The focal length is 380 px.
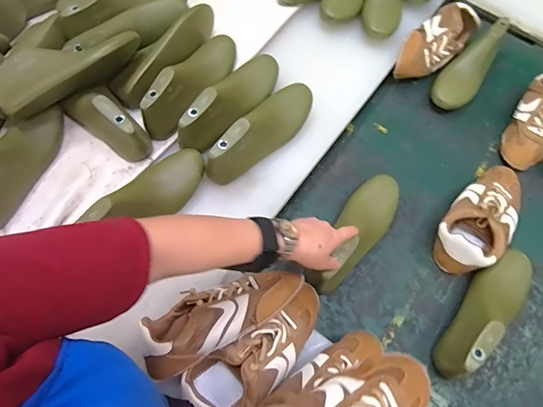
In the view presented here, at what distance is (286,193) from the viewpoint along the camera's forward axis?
664mm

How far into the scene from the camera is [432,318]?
2.130 ft

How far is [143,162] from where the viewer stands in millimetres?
646

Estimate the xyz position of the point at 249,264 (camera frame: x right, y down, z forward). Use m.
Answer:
(-0.027, 0.074, 0.452)

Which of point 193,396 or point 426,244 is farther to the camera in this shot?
point 426,244

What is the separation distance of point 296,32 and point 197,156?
0.36 metres

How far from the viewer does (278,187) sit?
26.01 inches

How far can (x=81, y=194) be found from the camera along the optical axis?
0.61 meters

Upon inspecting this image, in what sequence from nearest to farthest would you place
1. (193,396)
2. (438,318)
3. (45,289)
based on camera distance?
1. (45,289)
2. (193,396)
3. (438,318)

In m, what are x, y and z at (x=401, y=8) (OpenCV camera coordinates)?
(0.277, -0.419, 0.826)

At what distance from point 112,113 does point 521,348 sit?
775 mm

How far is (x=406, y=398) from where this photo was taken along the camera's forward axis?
1.215ft

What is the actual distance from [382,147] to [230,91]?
33.0 cm

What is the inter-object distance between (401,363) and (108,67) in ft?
2.09

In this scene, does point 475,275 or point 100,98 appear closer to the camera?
point 100,98

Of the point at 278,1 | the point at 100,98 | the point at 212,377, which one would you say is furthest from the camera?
the point at 278,1

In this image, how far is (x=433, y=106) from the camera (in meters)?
0.82

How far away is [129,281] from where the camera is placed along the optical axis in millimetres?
323

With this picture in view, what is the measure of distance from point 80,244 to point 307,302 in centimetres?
36.5

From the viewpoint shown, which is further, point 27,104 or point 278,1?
point 278,1

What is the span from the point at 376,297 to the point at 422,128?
1.223 feet

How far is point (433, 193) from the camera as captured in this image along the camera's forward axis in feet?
2.44

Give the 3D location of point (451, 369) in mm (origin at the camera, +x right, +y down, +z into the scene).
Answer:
(264, 245, 572)
